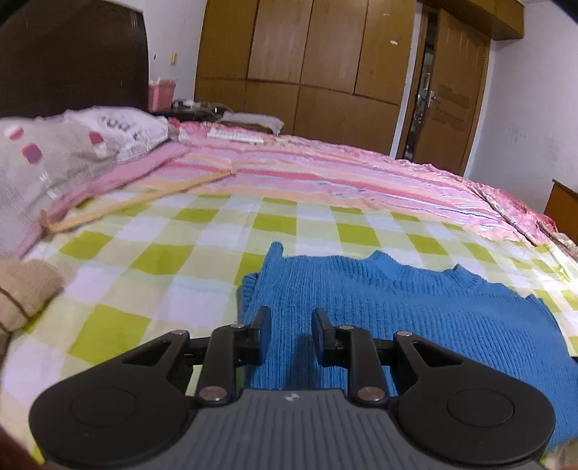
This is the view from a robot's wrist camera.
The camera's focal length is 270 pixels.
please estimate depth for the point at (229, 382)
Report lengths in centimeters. approximately 6.4 cm
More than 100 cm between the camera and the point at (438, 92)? yep
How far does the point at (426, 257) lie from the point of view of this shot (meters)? approximately 0.331 m
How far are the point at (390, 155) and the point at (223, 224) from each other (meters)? approximately 2.181 m
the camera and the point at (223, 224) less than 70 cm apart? yep
